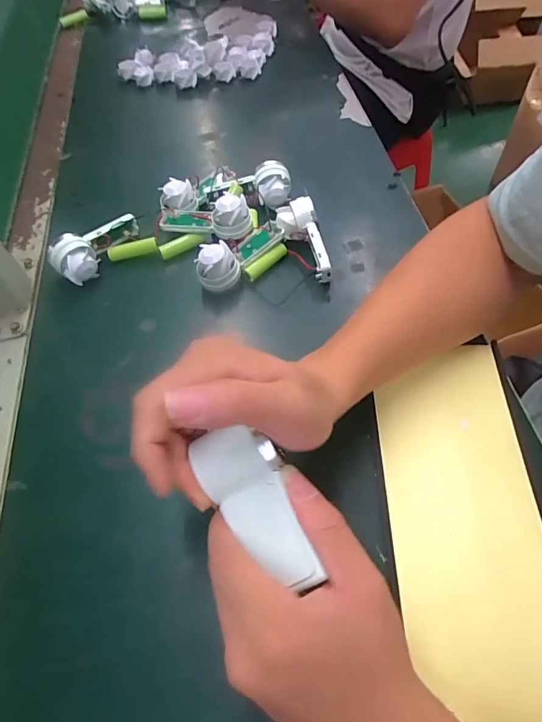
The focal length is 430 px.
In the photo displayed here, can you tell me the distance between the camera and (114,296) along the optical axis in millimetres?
416

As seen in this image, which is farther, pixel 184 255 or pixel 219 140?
pixel 219 140

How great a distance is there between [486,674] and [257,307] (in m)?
0.313

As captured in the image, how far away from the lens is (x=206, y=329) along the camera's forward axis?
399 millimetres

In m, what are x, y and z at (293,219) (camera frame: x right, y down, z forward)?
(0.022, -0.138, 0.422)

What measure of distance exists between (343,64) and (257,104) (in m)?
0.345

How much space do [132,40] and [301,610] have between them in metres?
0.869

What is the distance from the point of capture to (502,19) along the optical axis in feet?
5.357

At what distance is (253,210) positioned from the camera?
0.456 m

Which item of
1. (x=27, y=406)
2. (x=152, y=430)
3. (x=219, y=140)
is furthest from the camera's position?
(x=219, y=140)

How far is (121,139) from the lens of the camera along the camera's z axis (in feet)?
1.847

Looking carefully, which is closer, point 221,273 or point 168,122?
point 221,273

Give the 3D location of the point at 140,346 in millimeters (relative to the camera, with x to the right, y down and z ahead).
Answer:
(-118, -13, 389)

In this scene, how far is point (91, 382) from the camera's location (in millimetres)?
373

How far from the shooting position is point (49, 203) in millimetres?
500

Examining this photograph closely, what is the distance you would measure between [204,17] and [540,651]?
927mm

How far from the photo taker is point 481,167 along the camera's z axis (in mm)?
1558

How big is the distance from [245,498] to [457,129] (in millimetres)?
1804

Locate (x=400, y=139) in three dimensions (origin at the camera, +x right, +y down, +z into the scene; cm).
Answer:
(27.8, -47.7, 92.8)

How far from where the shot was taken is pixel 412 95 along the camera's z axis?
0.838 meters

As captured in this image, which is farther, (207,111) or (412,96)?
(412,96)

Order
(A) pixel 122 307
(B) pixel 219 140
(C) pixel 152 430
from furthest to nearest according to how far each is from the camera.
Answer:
(B) pixel 219 140 → (A) pixel 122 307 → (C) pixel 152 430

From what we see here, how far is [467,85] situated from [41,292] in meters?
1.733
